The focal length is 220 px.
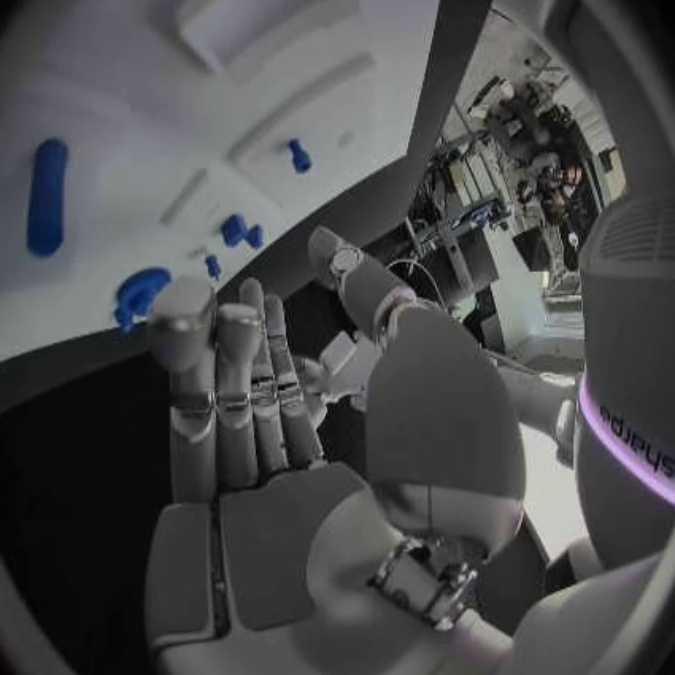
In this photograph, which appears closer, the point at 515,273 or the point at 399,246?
the point at 399,246

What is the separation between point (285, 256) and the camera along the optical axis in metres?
0.382

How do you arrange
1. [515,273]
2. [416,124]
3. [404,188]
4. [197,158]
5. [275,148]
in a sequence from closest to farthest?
[197,158] < [275,148] < [416,124] < [404,188] < [515,273]

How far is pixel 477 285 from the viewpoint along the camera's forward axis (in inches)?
46.20

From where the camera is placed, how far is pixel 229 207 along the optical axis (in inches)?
6.57

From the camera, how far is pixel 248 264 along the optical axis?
31.1 cm

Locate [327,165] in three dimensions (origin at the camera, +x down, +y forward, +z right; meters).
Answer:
(-0.141, 0.194, -0.008)

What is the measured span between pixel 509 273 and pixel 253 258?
142.14 inches

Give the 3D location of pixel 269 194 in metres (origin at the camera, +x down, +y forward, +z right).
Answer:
(-0.113, 0.187, -0.066)

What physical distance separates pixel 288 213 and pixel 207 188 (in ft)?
0.403

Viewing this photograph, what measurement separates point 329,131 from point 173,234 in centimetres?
15.2

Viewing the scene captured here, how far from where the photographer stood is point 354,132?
0.541 feet

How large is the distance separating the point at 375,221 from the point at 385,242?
0.921m

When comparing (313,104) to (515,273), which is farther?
(515,273)

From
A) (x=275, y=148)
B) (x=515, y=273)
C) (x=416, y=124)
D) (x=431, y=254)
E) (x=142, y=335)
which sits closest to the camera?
(x=275, y=148)

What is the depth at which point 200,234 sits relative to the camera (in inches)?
6.84

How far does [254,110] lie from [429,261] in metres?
1.272

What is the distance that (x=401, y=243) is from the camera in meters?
1.311

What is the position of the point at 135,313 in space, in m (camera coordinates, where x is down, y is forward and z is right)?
(-0.022, 0.169, -0.218)

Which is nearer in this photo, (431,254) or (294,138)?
(294,138)

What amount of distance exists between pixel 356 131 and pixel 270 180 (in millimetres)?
87

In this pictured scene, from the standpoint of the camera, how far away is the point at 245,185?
0.507 ft

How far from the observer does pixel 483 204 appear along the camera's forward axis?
1002mm
